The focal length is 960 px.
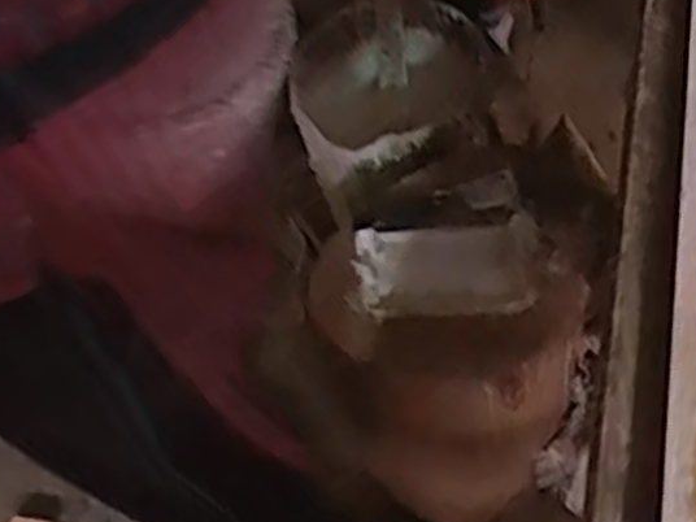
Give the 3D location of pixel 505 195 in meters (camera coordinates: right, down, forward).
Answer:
(0.178, -0.074, 1.080)

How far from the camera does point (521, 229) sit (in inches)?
41.03

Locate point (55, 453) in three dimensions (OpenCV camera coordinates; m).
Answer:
(-0.230, 0.152, 0.769)

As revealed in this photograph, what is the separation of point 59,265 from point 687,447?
353mm

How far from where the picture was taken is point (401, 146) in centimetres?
121.5

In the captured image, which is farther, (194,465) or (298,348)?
(298,348)

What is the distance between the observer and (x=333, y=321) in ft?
3.51

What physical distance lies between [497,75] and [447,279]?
15.24 inches

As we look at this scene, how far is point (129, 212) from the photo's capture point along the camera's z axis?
0.57 metres

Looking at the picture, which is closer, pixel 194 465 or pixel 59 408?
pixel 59 408

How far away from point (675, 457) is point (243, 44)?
1.155ft

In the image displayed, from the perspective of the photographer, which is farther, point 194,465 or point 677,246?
point 194,465

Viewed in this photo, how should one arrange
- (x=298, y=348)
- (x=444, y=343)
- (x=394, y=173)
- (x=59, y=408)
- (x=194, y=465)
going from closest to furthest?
(x=59, y=408) < (x=194, y=465) < (x=444, y=343) < (x=394, y=173) < (x=298, y=348)

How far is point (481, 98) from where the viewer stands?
4.245ft

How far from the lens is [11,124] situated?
1.659 feet

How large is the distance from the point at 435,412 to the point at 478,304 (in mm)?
133

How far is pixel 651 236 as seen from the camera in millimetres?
535

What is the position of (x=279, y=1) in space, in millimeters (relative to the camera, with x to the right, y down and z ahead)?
(-44, -167, 621)

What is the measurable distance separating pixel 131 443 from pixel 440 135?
0.61m

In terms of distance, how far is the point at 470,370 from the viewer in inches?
41.57

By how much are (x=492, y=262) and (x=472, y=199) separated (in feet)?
0.27

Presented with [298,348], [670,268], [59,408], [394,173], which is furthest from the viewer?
[298,348]

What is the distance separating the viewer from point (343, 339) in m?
1.07
